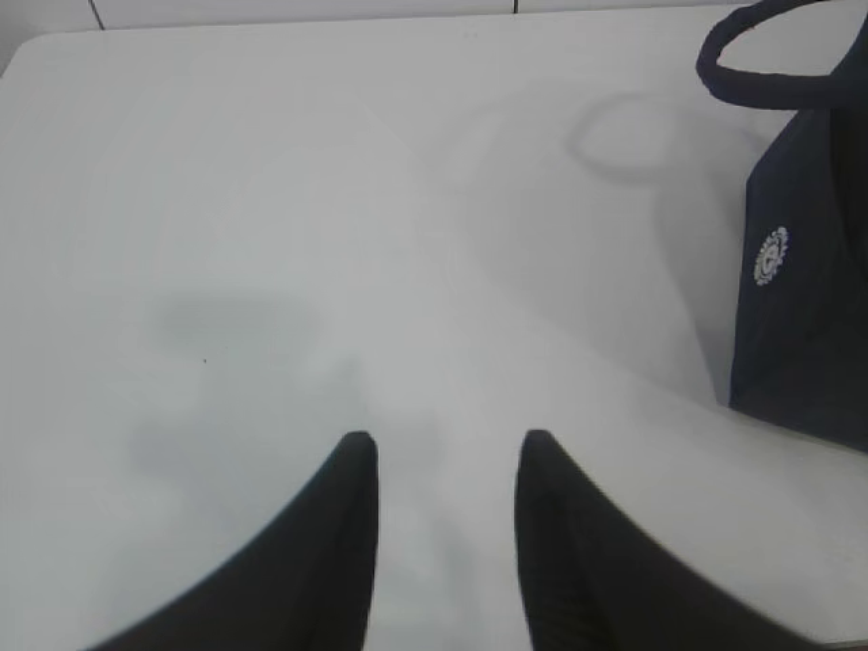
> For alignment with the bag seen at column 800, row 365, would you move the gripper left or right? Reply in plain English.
Pretty sure it's right.
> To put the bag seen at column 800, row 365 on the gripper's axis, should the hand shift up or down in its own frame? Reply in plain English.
Move the gripper down.
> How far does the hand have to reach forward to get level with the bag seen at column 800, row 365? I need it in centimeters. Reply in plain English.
16 centimetres.
